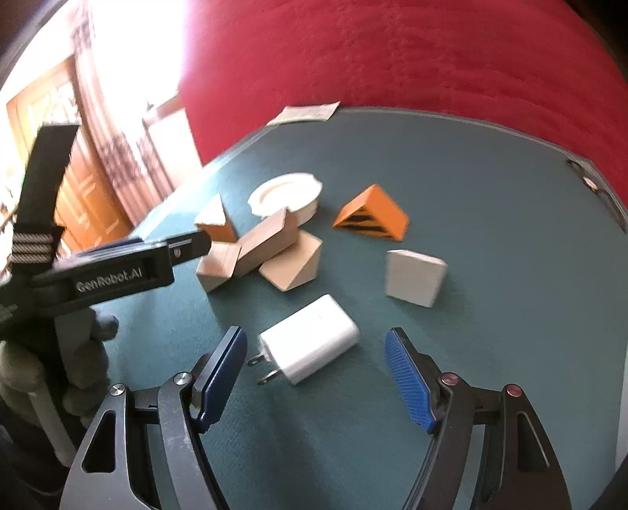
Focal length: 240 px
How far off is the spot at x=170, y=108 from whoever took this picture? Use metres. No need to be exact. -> 1.08 m.
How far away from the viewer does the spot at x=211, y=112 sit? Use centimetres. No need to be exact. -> 62 cm.
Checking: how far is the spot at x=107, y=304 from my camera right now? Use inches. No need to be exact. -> 8 in.
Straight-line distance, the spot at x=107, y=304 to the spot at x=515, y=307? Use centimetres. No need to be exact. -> 38 cm.
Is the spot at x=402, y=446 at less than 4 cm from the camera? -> Nope.
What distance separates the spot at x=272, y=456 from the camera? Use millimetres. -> 95 mm.
